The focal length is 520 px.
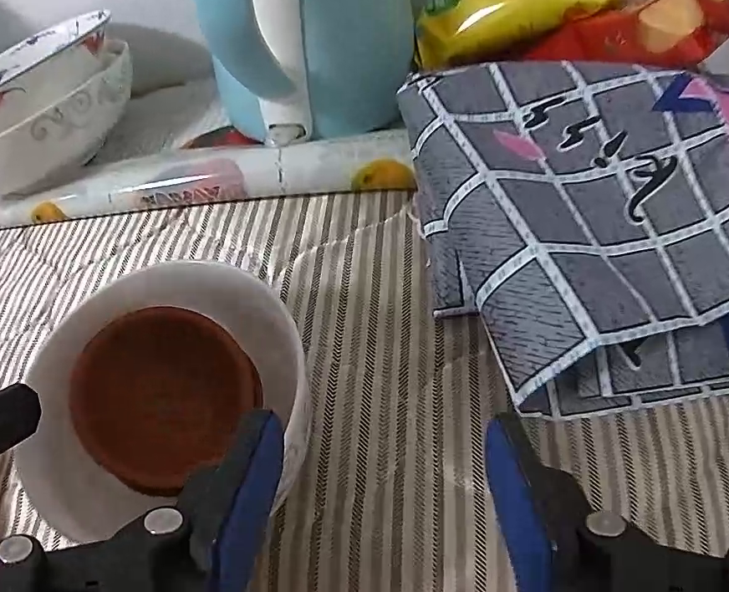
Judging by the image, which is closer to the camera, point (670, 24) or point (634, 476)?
point (634, 476)

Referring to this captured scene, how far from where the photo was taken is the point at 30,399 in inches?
5.82

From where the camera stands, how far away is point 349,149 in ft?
0.948

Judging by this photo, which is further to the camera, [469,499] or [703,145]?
[703,145]

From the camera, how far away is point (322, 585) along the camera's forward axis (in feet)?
0.576

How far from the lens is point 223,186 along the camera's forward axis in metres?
0.301

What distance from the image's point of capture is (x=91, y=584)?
66 millimetres

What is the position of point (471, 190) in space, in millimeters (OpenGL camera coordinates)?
(45, 44, -208)

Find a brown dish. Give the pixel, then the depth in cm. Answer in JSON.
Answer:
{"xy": [160, 394], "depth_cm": 18.1}

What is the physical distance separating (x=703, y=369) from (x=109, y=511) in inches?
10.41

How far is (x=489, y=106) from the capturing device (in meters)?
0.241

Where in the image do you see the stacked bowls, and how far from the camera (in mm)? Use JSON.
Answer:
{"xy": [39, 118], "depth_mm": 290}

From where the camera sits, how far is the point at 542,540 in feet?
0.243

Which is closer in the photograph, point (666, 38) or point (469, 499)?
point (469, 499)

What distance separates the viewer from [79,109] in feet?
1.027

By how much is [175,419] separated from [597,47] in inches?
12.20

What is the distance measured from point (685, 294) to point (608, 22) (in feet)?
0.594

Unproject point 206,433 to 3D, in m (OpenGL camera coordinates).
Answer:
(-0.058, -0.050, -0.177)

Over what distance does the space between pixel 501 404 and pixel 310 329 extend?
9.8 centimetres
